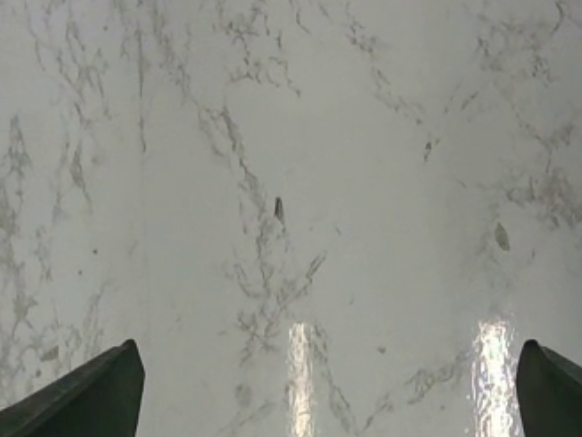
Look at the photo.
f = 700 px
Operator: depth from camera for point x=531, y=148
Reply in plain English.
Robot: Approximately 29.1 centimetres.
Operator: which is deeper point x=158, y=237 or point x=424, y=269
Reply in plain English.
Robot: Point x=158, y=237, I'd say.
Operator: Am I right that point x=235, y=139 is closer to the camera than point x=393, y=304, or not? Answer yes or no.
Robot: no
